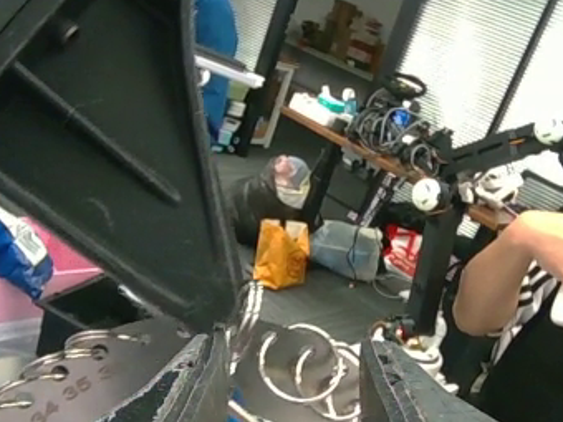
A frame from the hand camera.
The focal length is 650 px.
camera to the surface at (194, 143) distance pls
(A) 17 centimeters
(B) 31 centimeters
(A) 17 centimeters
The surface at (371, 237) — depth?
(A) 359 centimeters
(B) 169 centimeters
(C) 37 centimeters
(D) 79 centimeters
(A) 359 centimeters
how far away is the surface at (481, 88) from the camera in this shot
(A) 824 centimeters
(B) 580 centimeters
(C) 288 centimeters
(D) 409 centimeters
(D) 409 centimeters
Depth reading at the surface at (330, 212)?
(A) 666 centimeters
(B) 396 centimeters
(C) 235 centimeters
(B) 396 centimeters
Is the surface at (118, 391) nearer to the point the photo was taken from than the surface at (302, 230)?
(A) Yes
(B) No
(A) Yes
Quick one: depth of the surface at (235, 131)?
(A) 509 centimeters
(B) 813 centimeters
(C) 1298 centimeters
(A) 509 centimeters
